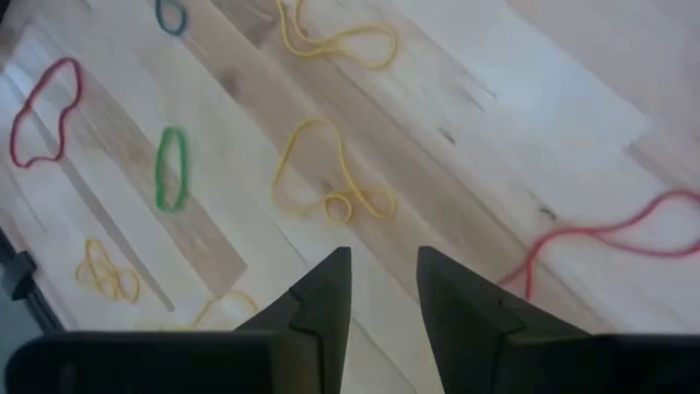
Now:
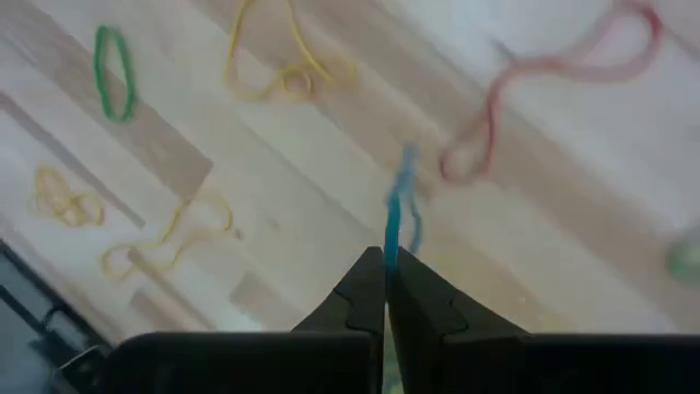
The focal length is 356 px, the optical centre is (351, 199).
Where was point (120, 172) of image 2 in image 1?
[161, 257]
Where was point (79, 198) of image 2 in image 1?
[118, 273]
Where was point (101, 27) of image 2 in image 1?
[168, 128]
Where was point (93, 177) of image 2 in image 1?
[135, 257]
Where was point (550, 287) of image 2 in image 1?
out of view
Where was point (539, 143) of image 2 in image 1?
[579, 309]
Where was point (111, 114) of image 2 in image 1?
[162, 203]
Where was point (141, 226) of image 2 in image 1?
[171, 311]
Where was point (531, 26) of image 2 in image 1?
[576, 193]
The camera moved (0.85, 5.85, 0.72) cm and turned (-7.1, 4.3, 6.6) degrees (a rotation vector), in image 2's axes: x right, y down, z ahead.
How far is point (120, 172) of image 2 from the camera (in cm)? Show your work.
Same point in image 1: (161, 257)
Lens distortion: small
With the camera's turn undone = (161, 257) rotated by (7.1, -4.3, -6.6) degrees = (134, 237)
Disparity in y = 237 − 172 = 65 px
Pixels from centre = 237 − 199 = 38 px
Depth = (focal length × move down − pixels from centre × move ahead) / disparity = (356 × 5.85 − 38 × 0.72) / 65 = (2082.6 − 27.36) / 65 = 2055.24 / 65 = 31.6 cm
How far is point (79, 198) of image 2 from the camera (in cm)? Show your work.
Same point in image 1: (118, 273)
Lens distortion: small
With the camera's turn undone = (118, 273) rotated by (7.1, -4.3, -6.6) degrees = (92, 259)
Disparity in y = 259 − 198 = 61 px
Pixels from centre = 259 − 199 = 60 px
Depth = (focal length × move down − pixels from centre × move ahead) / disparity = (356 × 5.85 − 60 × 0.72) / 61 = (2082.6 − 43.2) / 61 = 2039.4 / 61 = 33.4 cm
